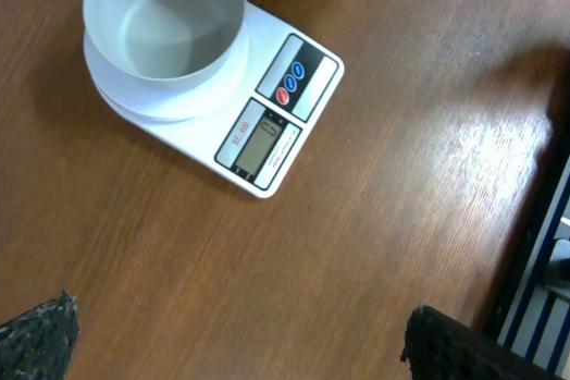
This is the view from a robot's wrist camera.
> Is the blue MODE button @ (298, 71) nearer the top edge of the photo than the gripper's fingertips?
yes
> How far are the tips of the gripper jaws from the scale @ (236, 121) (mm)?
242
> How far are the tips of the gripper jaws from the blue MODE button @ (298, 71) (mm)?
279
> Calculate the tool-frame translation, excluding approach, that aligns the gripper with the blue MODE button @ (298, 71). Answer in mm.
right by 47; up by 33
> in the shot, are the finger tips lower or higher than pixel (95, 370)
higher
